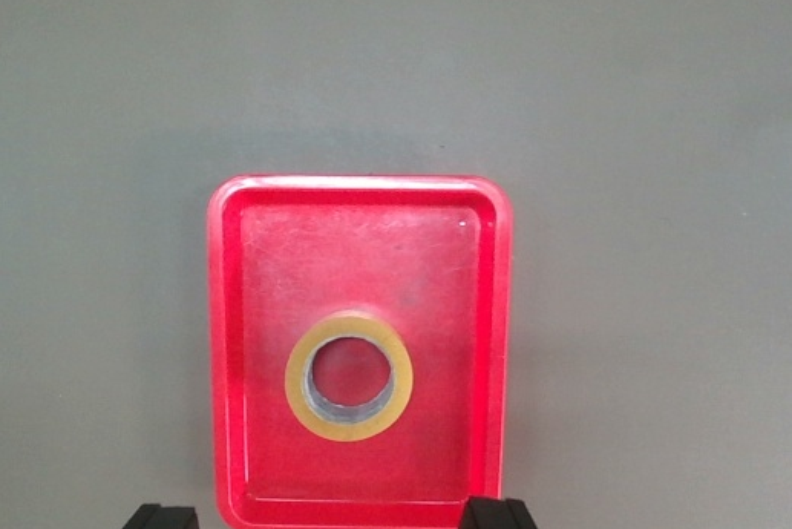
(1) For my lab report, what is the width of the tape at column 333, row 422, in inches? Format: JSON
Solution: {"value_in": 4.4}
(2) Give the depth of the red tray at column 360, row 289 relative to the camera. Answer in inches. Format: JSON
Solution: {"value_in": 21.8}
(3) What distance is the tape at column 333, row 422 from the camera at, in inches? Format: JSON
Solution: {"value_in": 20.6}
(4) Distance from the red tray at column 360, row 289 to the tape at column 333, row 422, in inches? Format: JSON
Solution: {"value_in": 4.9}
